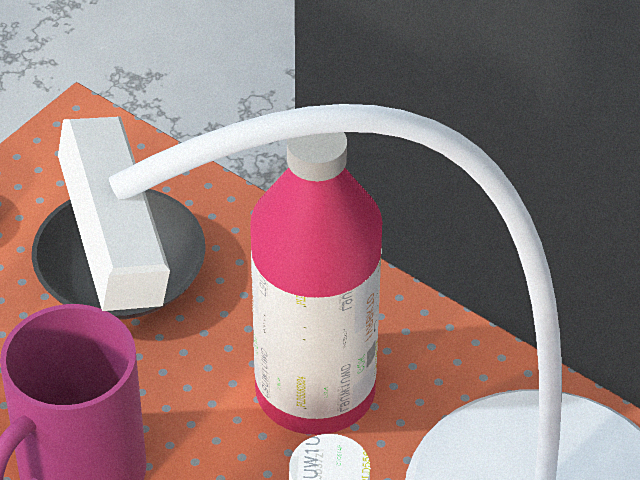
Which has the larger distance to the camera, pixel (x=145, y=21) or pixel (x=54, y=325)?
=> pixel (x=145, y=21)
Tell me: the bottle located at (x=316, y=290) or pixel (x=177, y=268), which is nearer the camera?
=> bottle located at (x=316, y=290)
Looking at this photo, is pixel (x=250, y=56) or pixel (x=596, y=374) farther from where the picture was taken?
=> pixel (x=250, y=56)
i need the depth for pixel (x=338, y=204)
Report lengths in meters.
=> 1.06
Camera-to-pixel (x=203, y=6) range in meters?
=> 2.33
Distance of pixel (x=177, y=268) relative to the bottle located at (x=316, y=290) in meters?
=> 0.18
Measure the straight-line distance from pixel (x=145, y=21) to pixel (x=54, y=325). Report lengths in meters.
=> 1.23
